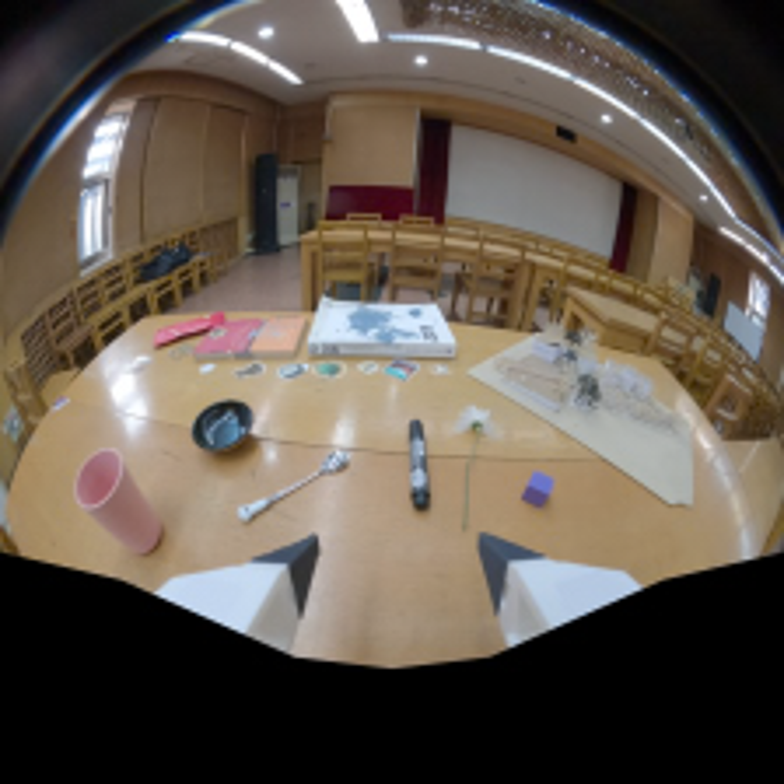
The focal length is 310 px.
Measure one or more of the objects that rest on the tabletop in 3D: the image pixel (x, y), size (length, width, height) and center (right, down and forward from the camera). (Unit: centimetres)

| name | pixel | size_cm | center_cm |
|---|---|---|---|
| purple cube | [540, 488] | [3.4, 2.9, 2.8] | [17.4, 11.9, 32.4] |
| black marker | [418, 460] | [12.3, 2.1, 2.1] | [3.2, 8.7, 35.8] |

